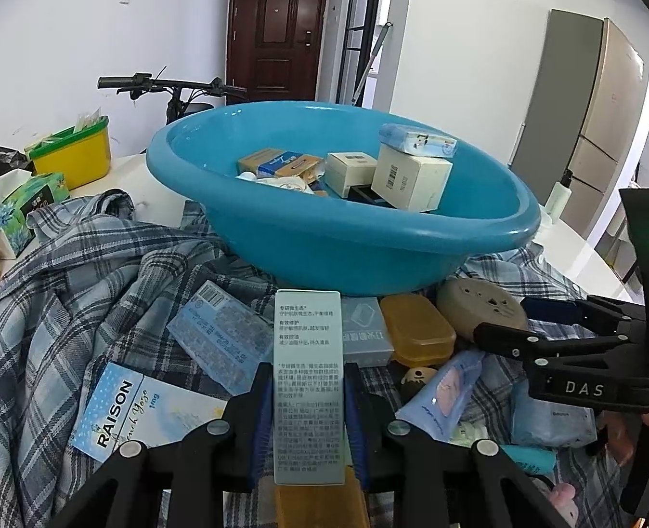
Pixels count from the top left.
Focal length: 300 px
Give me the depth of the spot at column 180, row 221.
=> Around 283mm.
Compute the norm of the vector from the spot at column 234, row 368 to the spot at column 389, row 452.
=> Around 95mm.
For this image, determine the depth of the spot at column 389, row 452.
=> Around 67mm.
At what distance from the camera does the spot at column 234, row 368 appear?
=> Around 137mm.
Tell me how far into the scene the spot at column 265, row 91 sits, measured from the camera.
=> Around 3543mm.
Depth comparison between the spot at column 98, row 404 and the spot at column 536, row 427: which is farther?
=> The spot at column 536, row 427.
